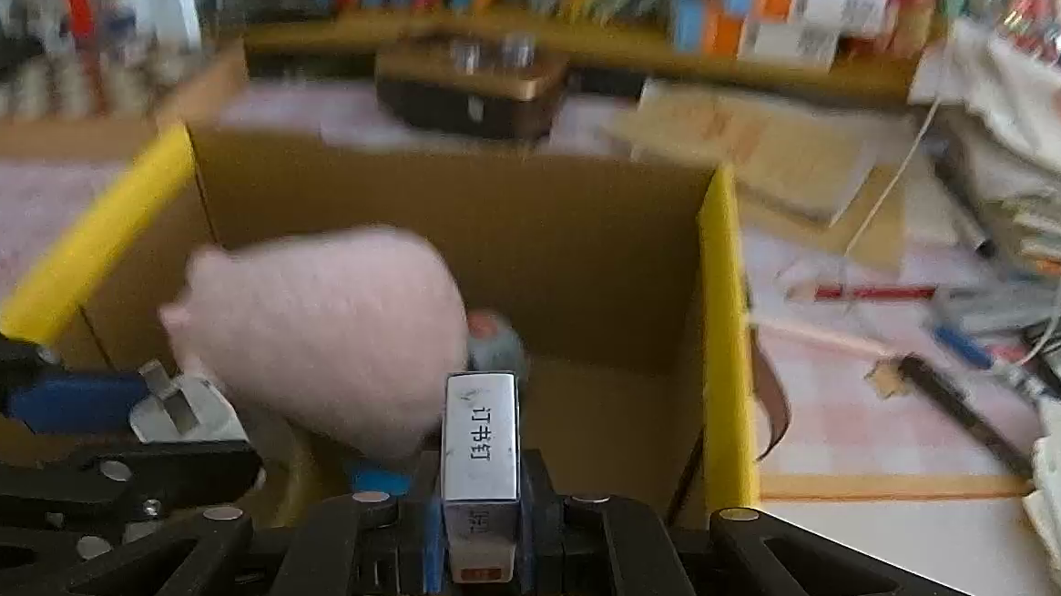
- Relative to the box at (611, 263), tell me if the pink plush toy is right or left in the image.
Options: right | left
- left
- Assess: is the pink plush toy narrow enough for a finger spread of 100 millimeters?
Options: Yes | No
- Yes
